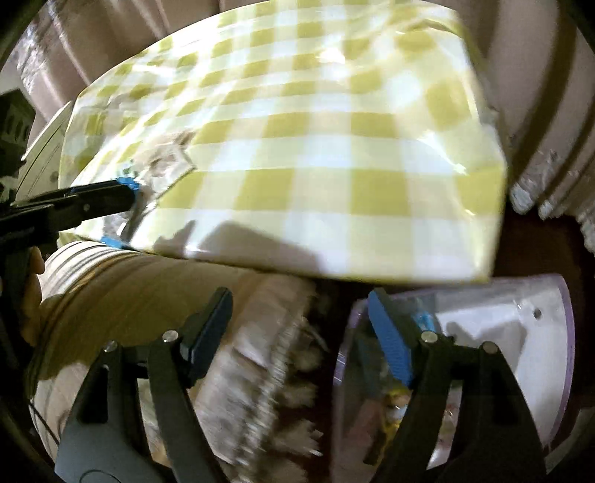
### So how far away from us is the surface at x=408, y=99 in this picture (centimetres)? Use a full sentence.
The surface at x=408, y=99 has a depth from the camera of 23.5 cm.

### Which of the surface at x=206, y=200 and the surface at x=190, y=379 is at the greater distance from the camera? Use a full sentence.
Of the surface at x=206, y=200 and the surface at x=190, y=379, the more distant from the viewpoint is the surface at x=206, y=200.

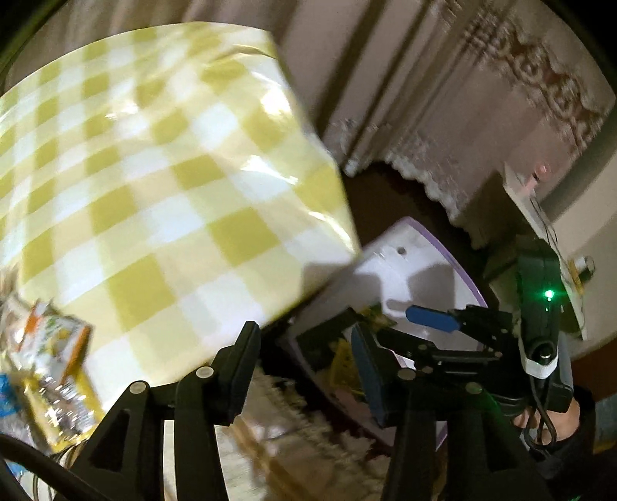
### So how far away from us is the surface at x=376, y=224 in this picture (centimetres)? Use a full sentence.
The surface at x=376, y=224 has a depth from the camera of 125.0 cm.

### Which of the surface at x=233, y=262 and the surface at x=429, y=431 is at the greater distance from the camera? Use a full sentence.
Of the surface at x=233, y=262 and the surface at x=429, y=431, the more distant from the viewpoint is the surface at x=233, y=262.

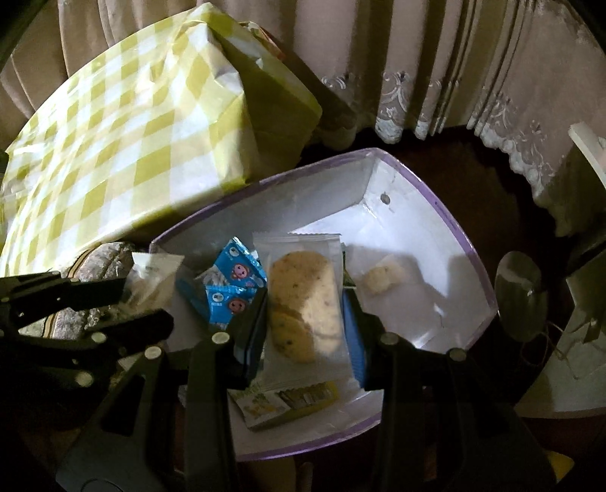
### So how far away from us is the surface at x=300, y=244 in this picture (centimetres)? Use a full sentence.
The surface at x=300, y=244 has a depth from the camera of 13.1 cm.

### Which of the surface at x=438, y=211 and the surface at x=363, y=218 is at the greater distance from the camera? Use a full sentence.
Of the surface at x=438, y=211 and the surface at x=363, y=218, the more distant from the viewpoint is the surface at x=363, y=218.

